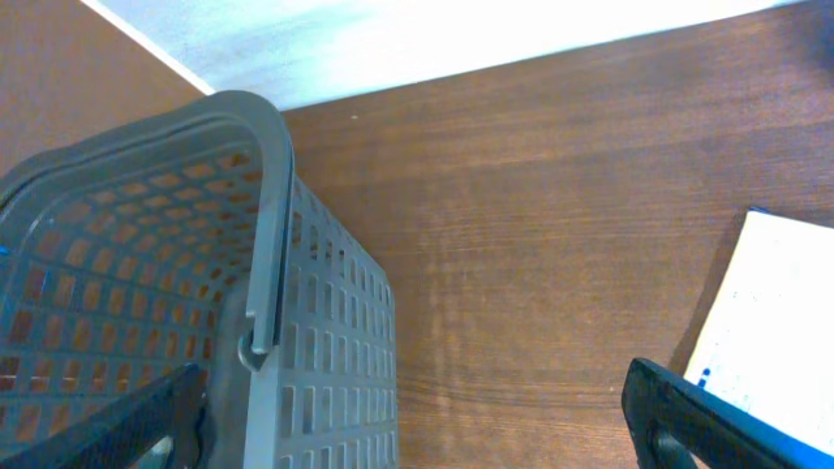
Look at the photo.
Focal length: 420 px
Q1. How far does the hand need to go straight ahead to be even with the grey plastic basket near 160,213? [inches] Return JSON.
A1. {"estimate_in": 11.2}

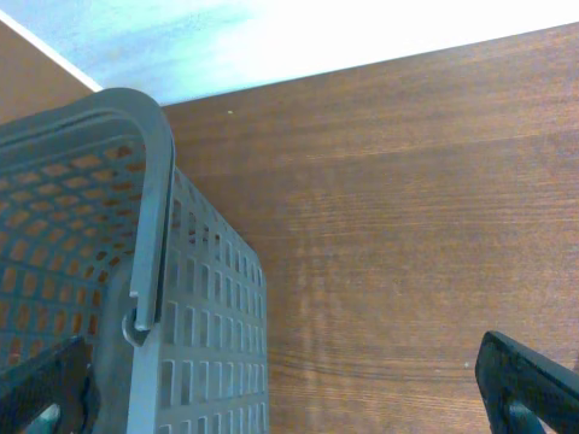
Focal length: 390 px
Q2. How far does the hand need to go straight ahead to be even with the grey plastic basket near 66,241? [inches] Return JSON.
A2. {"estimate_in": 12.5}

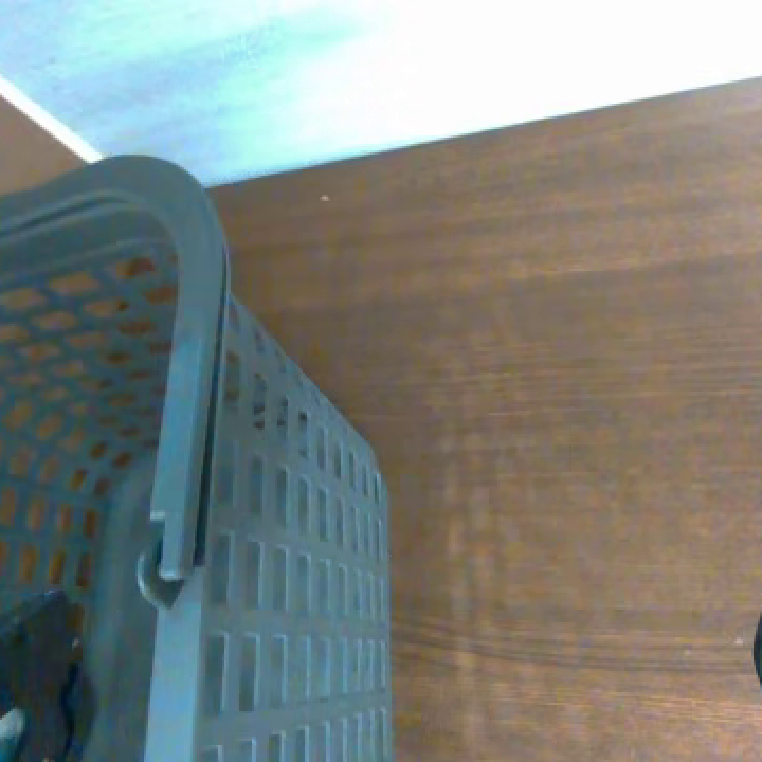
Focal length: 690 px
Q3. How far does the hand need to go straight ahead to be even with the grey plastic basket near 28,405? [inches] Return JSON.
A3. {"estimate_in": 12.3}

